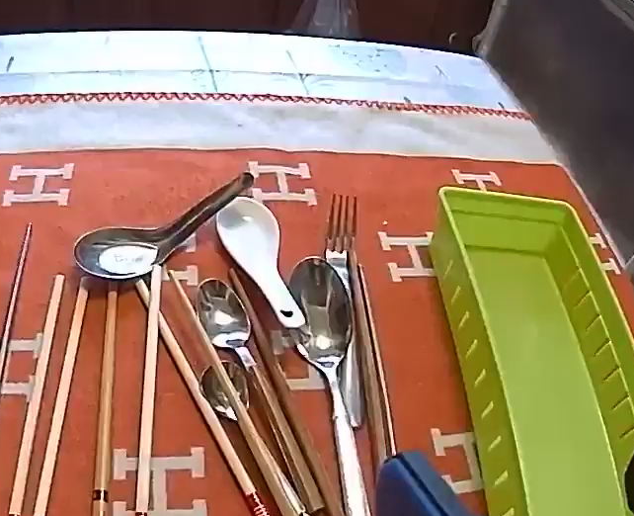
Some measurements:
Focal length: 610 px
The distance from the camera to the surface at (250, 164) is 0.45 metres.
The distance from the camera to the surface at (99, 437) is 0.28 metres.
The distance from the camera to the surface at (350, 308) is 0.36 metres.
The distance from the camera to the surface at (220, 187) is 0.43 metres.
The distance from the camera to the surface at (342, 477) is 0.30 metres.
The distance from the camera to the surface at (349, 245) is 0.41 metres.
